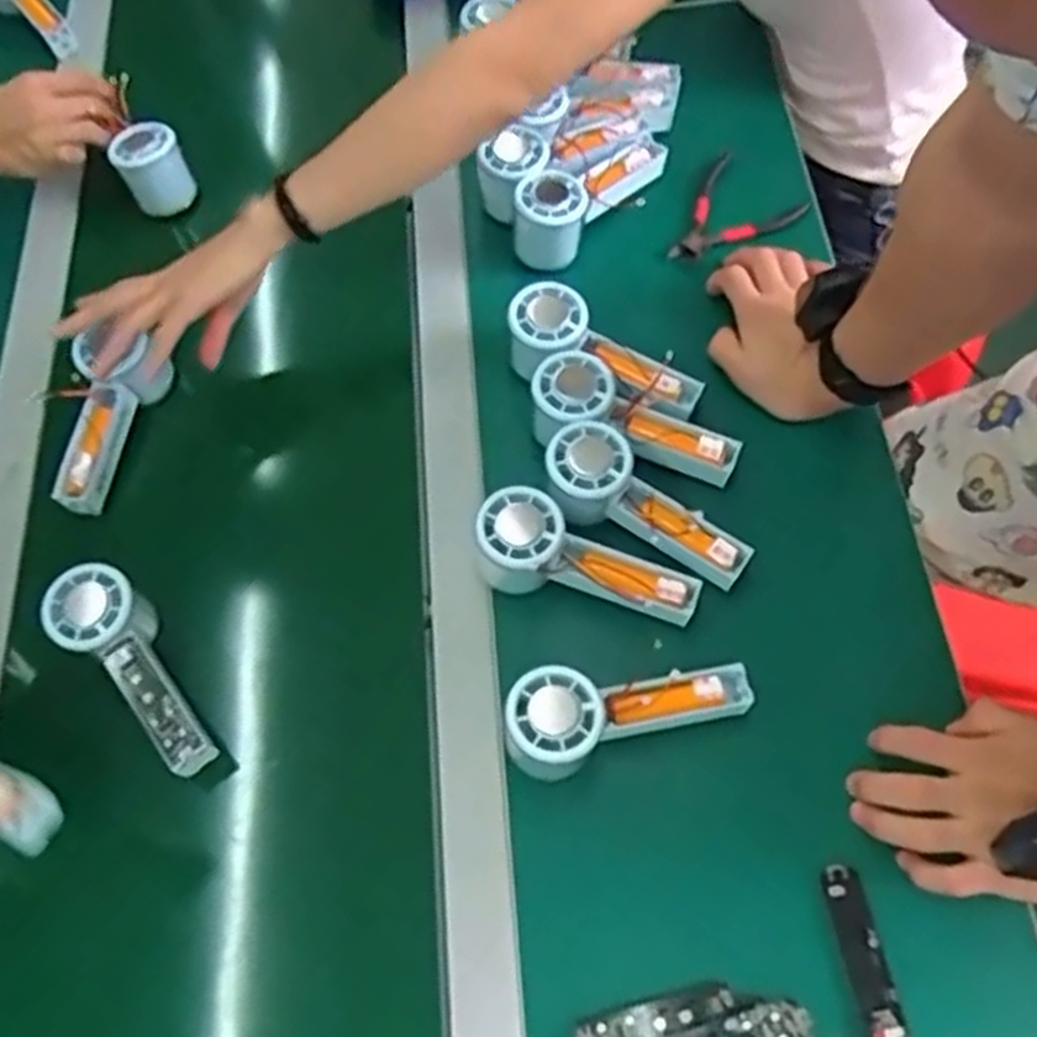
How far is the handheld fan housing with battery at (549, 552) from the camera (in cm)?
64.1
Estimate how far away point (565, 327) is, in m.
0.682
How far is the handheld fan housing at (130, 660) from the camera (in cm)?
63.6
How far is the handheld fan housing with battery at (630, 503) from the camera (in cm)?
65.3
